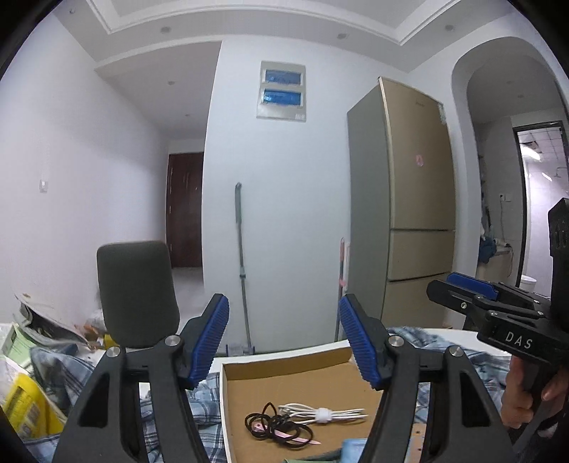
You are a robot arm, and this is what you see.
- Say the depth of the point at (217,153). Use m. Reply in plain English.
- Depth: 1.24 m.
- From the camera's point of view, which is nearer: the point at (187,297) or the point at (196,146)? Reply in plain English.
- The nearer one is the point at (187,297).
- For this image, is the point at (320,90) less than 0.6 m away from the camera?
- no
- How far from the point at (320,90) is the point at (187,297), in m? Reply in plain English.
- About 2.71 m apart.
